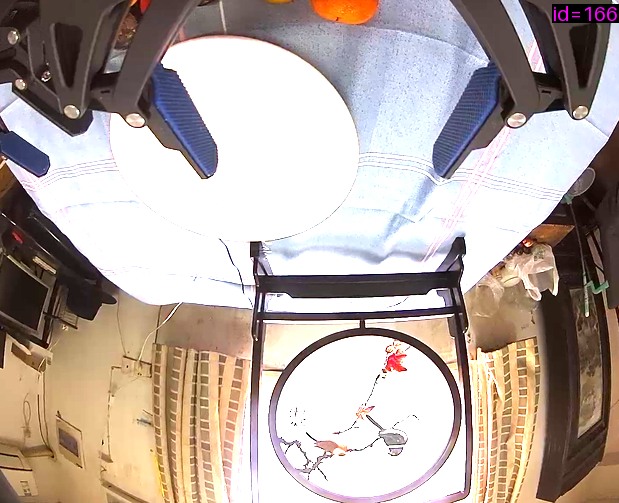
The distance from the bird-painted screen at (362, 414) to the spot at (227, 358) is 70.7 cm.
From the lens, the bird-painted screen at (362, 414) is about 33.7 cm away.
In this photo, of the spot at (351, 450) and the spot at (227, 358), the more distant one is the spot at (227, 358).
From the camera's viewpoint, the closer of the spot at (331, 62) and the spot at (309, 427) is the spot at (331, 62).
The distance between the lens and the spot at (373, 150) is 25.2 cm.
